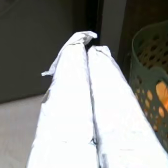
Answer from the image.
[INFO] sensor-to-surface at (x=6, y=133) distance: 83cm.
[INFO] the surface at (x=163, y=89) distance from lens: 57cm.
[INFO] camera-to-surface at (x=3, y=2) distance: 64cm.
